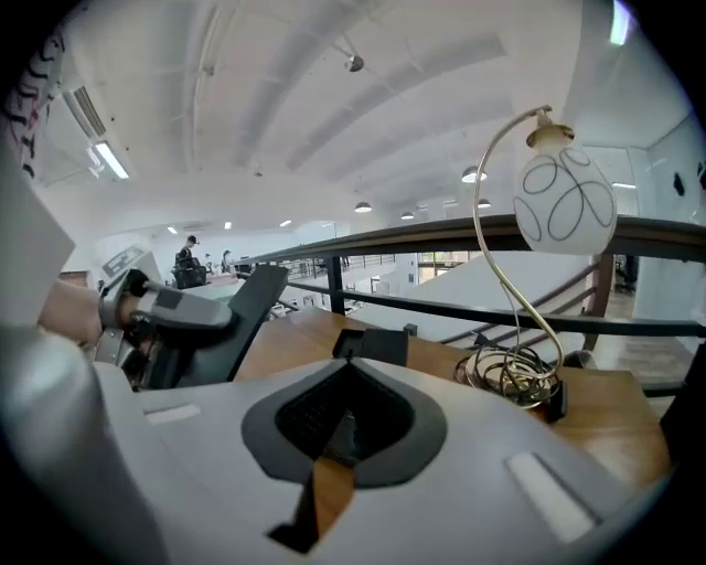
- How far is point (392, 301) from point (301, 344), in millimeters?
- 319 millimeters
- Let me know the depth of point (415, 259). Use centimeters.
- 688 centimeters
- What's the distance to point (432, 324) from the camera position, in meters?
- 1.88 meters
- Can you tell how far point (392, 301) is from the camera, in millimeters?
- 555 millimeters
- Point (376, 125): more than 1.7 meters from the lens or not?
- yep
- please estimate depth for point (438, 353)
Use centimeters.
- 35 centimeters
